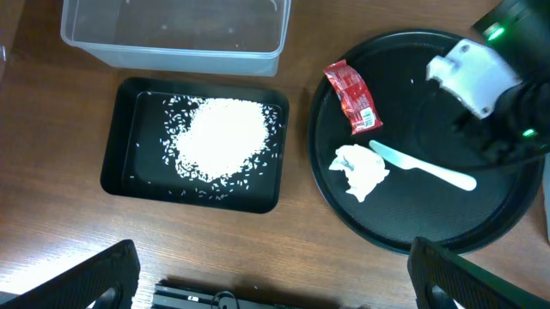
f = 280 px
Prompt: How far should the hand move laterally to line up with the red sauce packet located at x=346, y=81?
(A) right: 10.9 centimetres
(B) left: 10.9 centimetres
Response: (A)

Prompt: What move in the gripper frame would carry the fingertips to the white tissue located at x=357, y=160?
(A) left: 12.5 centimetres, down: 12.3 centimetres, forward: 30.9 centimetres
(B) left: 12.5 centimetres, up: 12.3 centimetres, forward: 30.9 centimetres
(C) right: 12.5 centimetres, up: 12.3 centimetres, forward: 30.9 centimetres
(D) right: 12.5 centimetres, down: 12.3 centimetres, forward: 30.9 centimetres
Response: (D)

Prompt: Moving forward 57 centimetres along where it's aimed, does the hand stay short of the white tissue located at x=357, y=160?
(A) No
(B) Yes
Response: (A)

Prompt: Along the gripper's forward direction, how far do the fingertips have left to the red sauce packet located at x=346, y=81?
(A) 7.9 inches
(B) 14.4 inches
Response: (B)

